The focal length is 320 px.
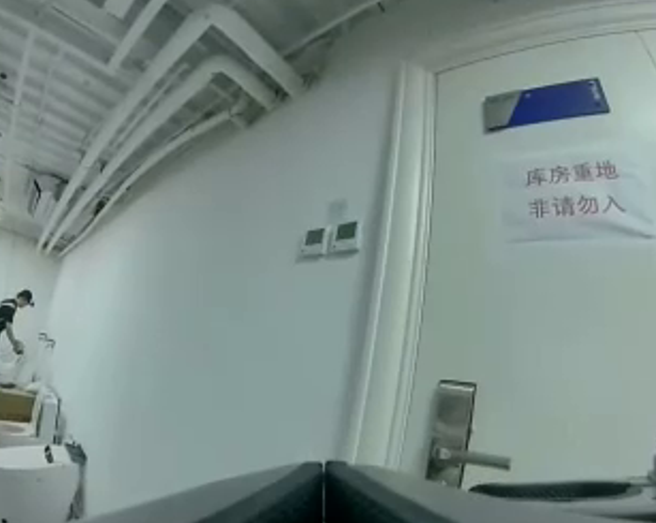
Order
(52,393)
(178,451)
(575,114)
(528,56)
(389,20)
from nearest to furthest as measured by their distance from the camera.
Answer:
(575,114) < (528,56) < (178,451) < (389,20) < (52,393)

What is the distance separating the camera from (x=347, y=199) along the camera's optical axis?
0.92 m

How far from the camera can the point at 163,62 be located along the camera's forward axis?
3.941 ft

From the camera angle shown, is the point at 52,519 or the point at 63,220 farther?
the point at 63,220

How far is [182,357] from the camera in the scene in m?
1.15

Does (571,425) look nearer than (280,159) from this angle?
Yes

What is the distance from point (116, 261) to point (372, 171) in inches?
86.45

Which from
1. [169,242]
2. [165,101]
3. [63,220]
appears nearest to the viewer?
[165,101]

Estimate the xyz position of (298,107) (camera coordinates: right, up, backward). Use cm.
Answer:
(-12.0, 64.2, -130.2)

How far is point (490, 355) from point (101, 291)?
270.8 cm

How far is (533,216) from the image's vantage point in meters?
0.59

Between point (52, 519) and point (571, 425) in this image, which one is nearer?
point (571, 425)

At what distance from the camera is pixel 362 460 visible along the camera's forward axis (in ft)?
1.90

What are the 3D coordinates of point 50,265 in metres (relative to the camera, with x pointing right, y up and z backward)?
(-3.852, 0.058, -3.676)

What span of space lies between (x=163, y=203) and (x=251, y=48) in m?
1.16

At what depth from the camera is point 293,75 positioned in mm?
1265

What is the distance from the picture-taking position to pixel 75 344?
235.1cm

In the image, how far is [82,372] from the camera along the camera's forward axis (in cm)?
200.2

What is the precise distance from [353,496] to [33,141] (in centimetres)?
357.7

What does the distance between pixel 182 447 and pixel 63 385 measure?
244.0 cm

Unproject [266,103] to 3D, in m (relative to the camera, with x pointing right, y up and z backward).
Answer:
(-0.274, 0.722, -1.406)

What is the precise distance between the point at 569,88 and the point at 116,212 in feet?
11.15

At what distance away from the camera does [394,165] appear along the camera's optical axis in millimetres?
825
